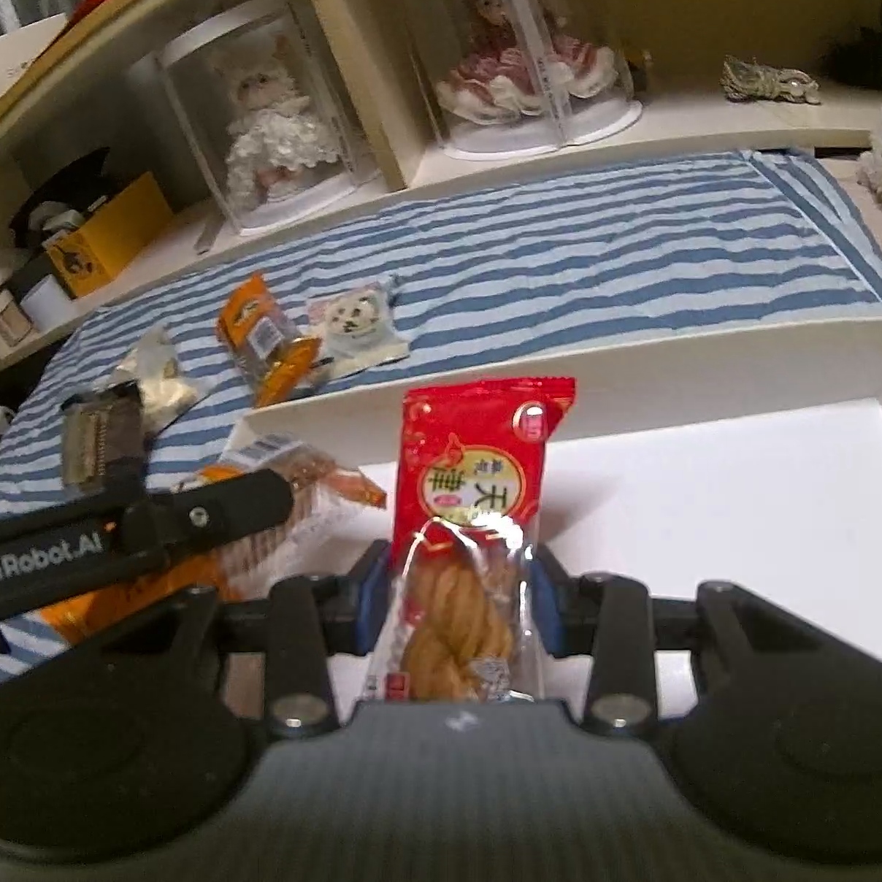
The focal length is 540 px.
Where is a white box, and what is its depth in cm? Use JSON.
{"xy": [816, 464], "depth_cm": 19.9}
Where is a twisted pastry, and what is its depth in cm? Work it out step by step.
Location: (459, 629)
Endpoints: (416, 628), (513, 639)
Span in the image = √((513 − 416)² + (639 − 628)²) = 98 px
True span ≈ 2.3 cm
Depth = focal length × true span ÷ span in the image = 540 × 2.3 ÷ 98 = 12.7 cm
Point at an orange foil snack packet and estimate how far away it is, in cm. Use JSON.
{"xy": [272, 353], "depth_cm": 29.6}
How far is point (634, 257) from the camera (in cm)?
29.7
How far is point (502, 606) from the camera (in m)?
0.122
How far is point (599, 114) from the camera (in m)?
0.398
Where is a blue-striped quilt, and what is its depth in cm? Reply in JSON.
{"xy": [715, 241], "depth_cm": 28.5}
